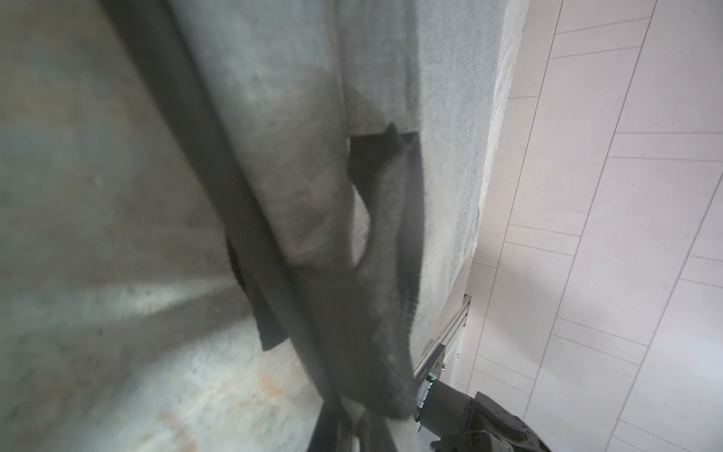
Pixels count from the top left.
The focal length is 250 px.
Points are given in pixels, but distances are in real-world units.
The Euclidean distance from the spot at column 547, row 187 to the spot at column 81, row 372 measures 65.4 cm.
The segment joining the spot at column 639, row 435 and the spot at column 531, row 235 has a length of 40.8 cm.
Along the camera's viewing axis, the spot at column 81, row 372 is 6.9 cm out.
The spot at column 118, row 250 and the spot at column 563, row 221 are 65.0 cm apart.
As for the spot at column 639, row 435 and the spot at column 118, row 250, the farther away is the spot at column 639, row 435.
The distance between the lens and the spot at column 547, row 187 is 51.0 cm.
